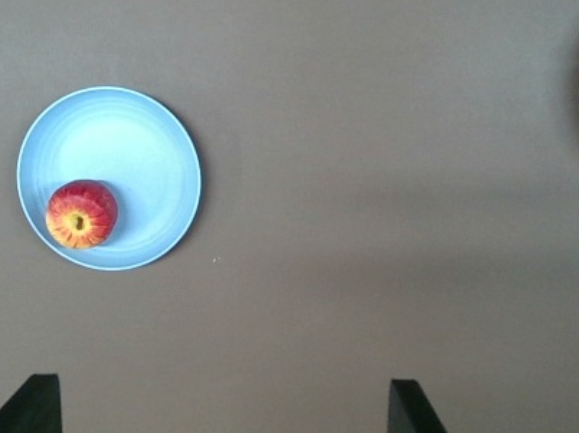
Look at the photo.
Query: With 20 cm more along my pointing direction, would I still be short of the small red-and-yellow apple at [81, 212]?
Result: yes
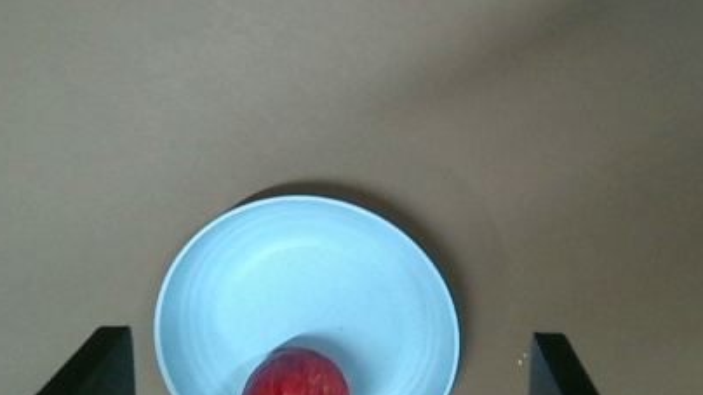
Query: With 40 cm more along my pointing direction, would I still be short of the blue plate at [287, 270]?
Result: no
